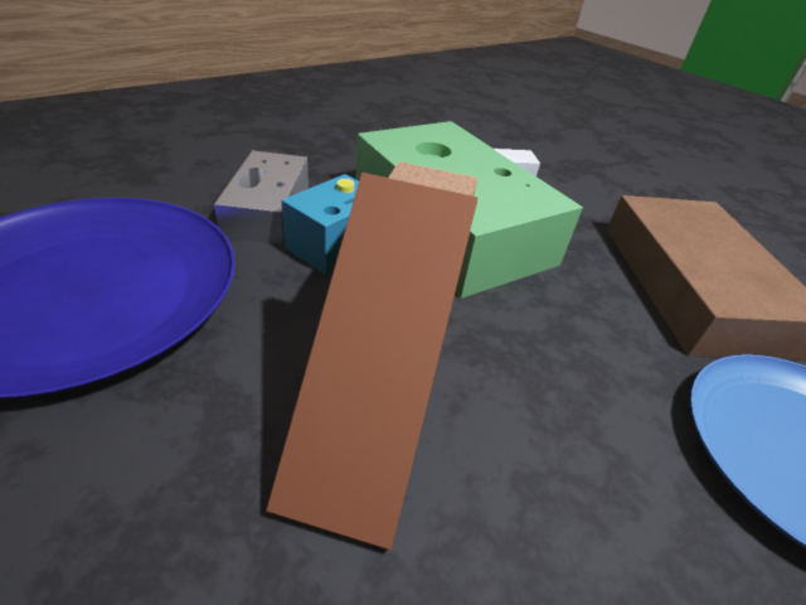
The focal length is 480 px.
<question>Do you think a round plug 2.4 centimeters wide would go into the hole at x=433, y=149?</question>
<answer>yes</answer>
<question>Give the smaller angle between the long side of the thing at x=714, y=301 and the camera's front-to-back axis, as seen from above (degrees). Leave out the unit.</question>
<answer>7</answer>
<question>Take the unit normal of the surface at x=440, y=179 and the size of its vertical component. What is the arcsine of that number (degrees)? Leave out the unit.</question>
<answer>90</answer>
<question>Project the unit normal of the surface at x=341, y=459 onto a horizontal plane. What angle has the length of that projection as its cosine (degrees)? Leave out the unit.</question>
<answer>48</answer>
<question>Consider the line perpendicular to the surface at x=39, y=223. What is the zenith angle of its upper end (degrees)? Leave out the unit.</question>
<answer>25</answer>
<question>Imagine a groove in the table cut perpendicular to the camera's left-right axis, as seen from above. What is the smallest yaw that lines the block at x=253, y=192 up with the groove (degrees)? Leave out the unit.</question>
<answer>2</answer>
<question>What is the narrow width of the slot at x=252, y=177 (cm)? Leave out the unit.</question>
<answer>1.9</answer>
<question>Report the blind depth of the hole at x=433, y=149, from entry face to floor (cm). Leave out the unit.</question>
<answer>1.4</answer>
